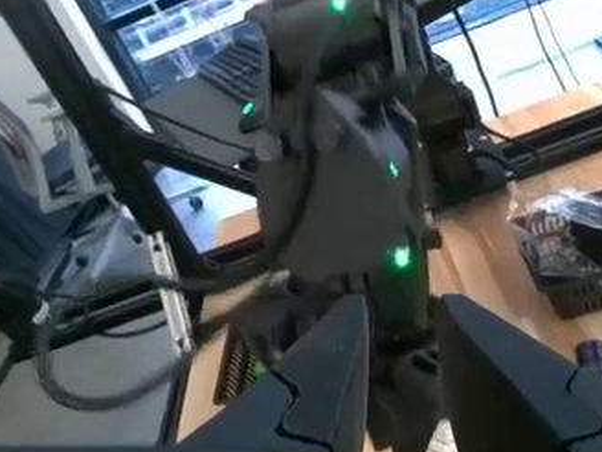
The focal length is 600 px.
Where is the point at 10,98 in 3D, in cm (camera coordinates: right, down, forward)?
(-156.1, -69.2, 333.9)

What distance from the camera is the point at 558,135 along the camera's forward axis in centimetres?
73.8

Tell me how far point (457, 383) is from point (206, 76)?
1.383m

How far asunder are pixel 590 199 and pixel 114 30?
11.761 feet

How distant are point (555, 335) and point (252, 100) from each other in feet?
2.470

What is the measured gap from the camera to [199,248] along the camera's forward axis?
2.625 ft

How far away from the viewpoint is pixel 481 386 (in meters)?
0.079

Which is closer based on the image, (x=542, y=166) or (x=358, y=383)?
(x=358, y=383)

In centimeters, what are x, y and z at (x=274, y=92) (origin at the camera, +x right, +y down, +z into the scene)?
(-1.3, -7.0, 31.3)

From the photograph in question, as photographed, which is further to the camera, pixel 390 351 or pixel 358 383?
pixel 390 351

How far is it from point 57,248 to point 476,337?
339.6 centimetres

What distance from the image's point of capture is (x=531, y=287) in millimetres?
561

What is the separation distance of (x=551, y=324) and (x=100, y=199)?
323.4cm

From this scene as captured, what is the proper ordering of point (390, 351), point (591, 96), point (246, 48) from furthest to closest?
point (246, 48), point (591, 96), point (390, 351)

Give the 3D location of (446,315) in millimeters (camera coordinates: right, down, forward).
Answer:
(24, 15, 96)

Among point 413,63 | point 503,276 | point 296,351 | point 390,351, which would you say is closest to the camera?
point 296,351

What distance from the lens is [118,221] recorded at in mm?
3296

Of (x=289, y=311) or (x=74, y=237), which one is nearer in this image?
(x=289, y=311)

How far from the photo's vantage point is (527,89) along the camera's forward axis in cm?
274.2

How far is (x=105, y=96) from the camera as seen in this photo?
0.679 meters

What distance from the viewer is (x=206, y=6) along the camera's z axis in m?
3.569

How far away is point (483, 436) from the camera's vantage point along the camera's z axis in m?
0.080

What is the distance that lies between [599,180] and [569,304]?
21.6 cm
